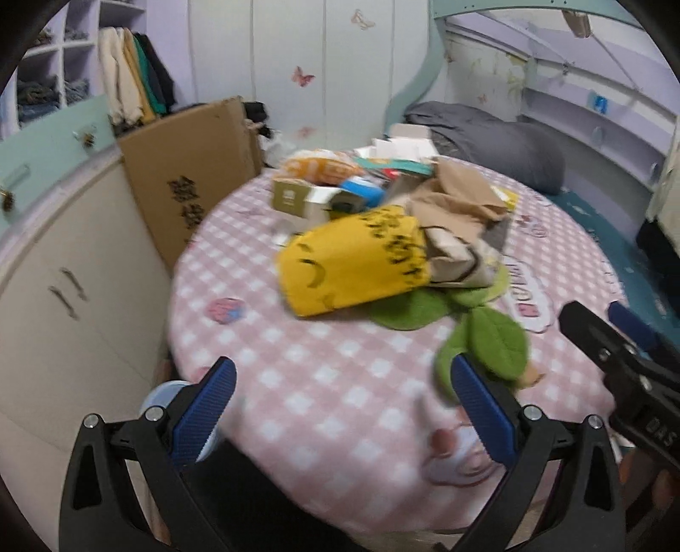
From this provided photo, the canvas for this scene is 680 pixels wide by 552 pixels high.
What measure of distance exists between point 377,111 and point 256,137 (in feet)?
2.50

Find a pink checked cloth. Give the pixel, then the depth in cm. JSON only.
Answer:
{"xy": [322, 382], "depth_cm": 15.2}

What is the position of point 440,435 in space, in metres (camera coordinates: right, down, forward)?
(0.056, 0.087, 0.124)

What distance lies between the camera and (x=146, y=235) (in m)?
0.84

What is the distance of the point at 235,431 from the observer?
0.416 feet

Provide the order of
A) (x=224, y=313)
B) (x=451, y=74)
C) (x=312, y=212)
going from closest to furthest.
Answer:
(x=224, y=313), (x=312, y=212), (x=451, y=74)

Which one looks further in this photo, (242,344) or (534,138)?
(534,138)

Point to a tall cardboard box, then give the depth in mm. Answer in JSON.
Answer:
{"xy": [191, 178], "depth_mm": 757}

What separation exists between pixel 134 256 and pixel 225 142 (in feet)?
1.76

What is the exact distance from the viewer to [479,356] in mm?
135

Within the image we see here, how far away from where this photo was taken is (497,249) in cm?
19.3

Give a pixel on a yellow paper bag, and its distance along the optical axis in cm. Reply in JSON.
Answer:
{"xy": [357, 263], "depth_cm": 15.6}

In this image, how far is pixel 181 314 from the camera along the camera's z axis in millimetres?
190

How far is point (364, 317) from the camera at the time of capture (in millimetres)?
187

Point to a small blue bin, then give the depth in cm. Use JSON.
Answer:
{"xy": [163, 392], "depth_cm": 56.3}

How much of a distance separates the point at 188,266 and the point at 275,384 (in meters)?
0.16

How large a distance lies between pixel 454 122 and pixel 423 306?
129.7 centimetres

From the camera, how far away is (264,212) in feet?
0.99

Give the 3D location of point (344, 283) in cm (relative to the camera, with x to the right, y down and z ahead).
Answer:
(0.1, 0.0, 16.3)

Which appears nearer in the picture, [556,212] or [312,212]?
[312,212]

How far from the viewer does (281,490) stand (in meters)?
0.11
